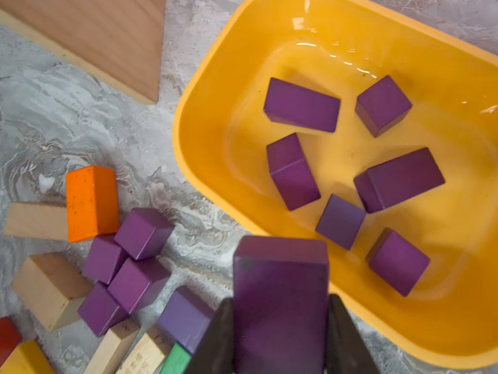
[request] How long is the purple bar @ <409, 174> from one end to the other?
(a) 6 cm
(b) 3 cm
[reply] a
[request] depth from camera for the purple bar @ <409, 174>
(a) 11 cm
(b) 22 cm
(c) 6 cm
(d) 42 cm
[reply] b
